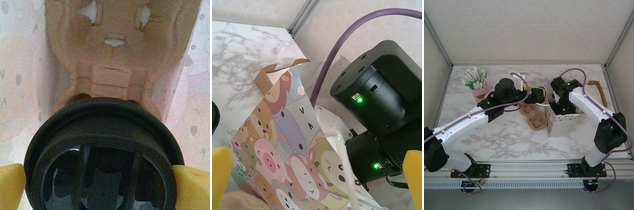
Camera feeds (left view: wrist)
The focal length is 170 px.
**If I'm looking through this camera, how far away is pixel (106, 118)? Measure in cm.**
Approx. 9.2 cm.

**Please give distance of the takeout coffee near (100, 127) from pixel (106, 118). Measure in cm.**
Approx. 1.0 cm.

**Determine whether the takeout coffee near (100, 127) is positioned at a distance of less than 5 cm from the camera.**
No.

